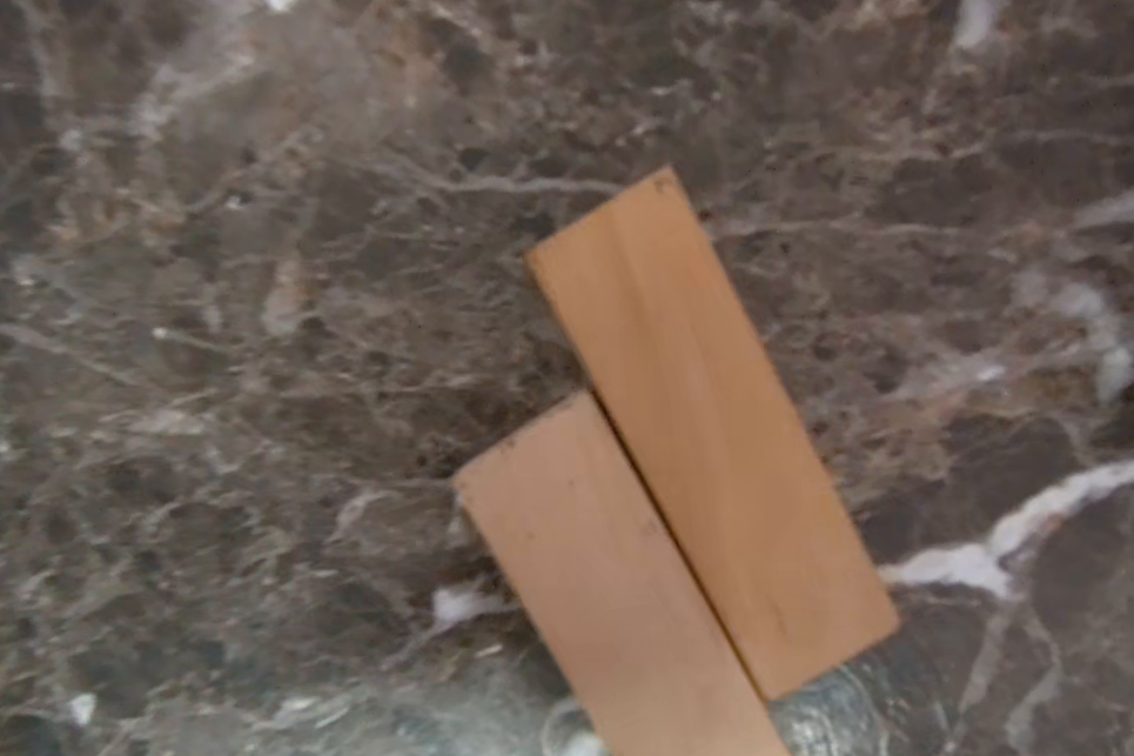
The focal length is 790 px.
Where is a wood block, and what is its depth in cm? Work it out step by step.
Location: (556, 499)
Endpoints: (572, 688), (709, 608)
Span in pixels = sqrt((709 - 572)**2 + (688 - 608)**2) = 159 px
Actual span ~ 2.4 cm
Distance from the camera = focal length * actual span / span in pixels = 790 * 2.4 / 159 = 11.9 cm
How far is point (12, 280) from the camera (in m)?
0.130
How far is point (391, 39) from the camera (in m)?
0.127
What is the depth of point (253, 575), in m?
0.133
